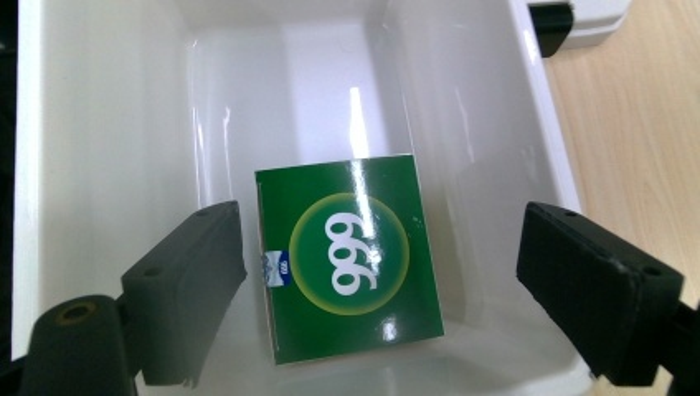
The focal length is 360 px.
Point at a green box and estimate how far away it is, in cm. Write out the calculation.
Location: (354, 302)
Opposite edges: (333, 164), (359, 350)
Size in the image = sqrt((359 - 333)^2 + (350 - 164)^2) = 188 px
Physical size ≈ 8.4 cm
Depth = focal length * physical size / size in the image = 360 * 8.4 / 188 = 16.1 cm
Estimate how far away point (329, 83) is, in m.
0.258
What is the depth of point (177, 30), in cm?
23.9
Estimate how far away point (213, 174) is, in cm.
24.3
